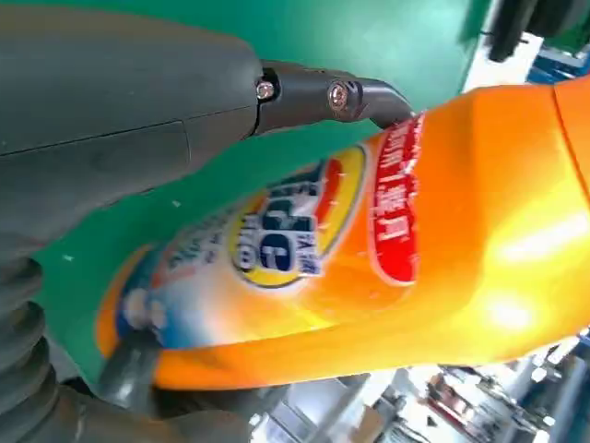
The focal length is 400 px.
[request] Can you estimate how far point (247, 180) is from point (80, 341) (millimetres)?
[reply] 214
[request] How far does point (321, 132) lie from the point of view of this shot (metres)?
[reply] 0.494
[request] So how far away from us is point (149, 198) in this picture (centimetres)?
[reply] 33.4
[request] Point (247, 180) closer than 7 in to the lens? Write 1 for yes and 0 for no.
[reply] 0
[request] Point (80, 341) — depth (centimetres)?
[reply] 34.0
